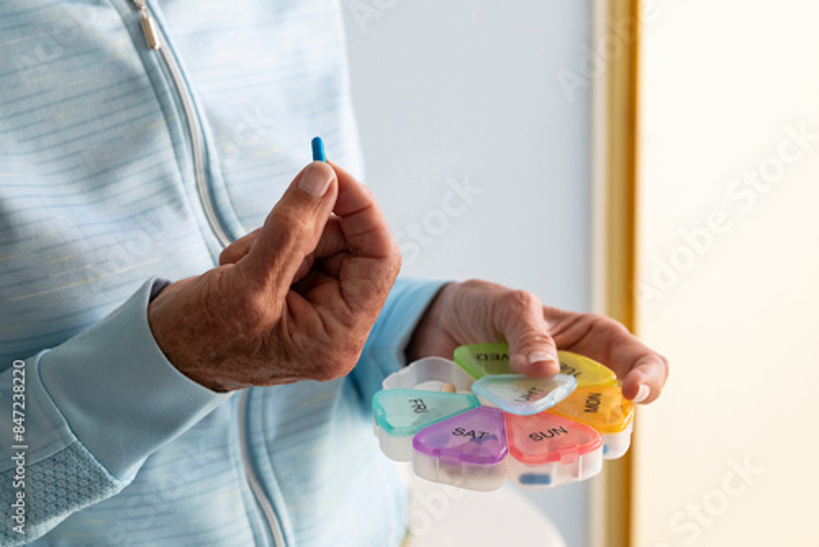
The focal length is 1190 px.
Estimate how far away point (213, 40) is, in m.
0.491
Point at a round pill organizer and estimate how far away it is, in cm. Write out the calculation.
Pixel: (503, 420)
Opposite edges: (372, 413), (631, 423)
Size in the image = sqrt((631 - 372)^2 + (423 - 413)^2) = 259 px
True size: about 10.1 cm
Distance = focal length * true size / size in the image = 1190 * 10.1 / 259 = 46.4 cm
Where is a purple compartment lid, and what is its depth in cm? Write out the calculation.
Pixel: (466, 438)
Opposite edges: (413, 444), (505, 433)
Size in the image = sqrt((505 - 413)^2 + (444 - 433)^2) = 93 px
True size: about 3.5 cm
Distance = focal length * true size / size in the image = 1190 * 3.5 / 93 = 44.8 cm
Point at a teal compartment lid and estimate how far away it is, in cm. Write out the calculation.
Pixel: (416, 408)
Opposite edges: (372, 415), (477, 402)
Size in the image = sqrt((477 - 372)^2 + (415 - 402)^2) = 106 px
True size: about 4.2 cm
Distance = focal length * true size / size in the image = 1190 * 4.2 / 106 = 47.2 cm
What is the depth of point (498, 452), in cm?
44.2
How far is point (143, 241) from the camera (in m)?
0.466
